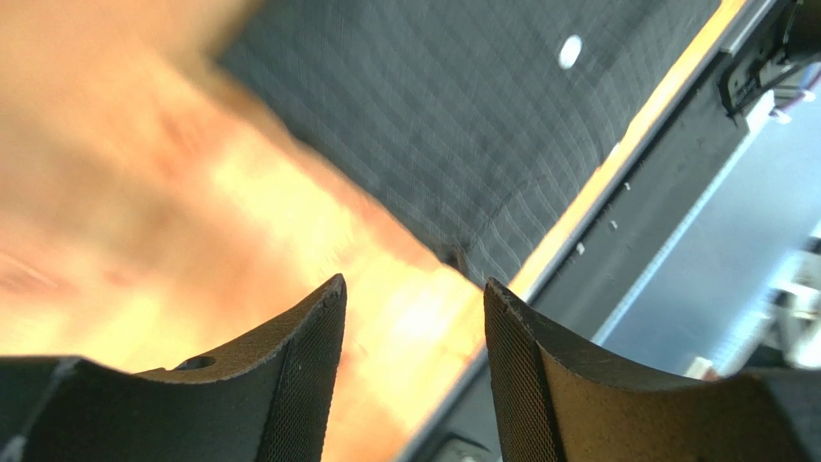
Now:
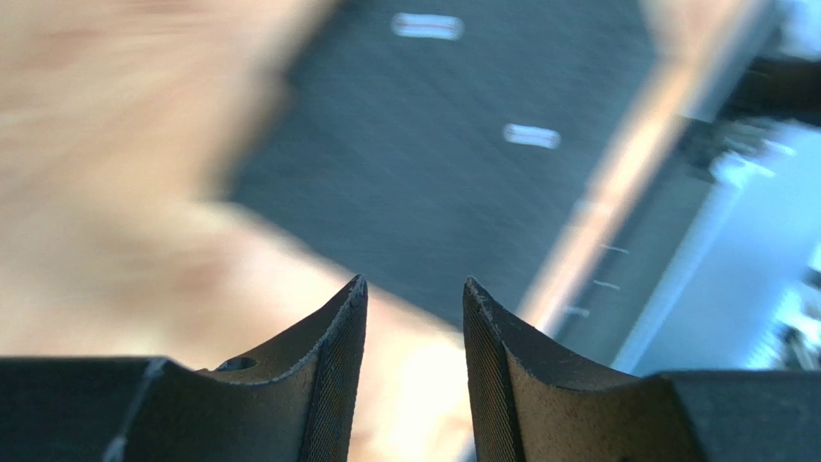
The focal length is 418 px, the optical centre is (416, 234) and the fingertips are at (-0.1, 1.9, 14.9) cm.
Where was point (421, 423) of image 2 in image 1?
[414, 351]
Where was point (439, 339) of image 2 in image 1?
[441, 274]
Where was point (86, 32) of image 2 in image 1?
out of view
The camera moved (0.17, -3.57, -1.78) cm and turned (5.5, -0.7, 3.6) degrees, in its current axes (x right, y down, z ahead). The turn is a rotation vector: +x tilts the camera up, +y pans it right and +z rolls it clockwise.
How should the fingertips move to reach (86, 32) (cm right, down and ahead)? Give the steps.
Match in image 1: out of view, so can't triangulate
Depth by eye ≈ 17.6 cm
Right of the camera ≈ -14.1 cm
Down from the camera ≈ -8.7 cm
From the fingertips = (right, down, depth) - fingertips = (-14.1, -8.7, 17.6) - (-0.1, 1.9, 14.9) = (-14.0, -10.6, 2.7) cm
If I closed now, would that point be between the fingertips? no
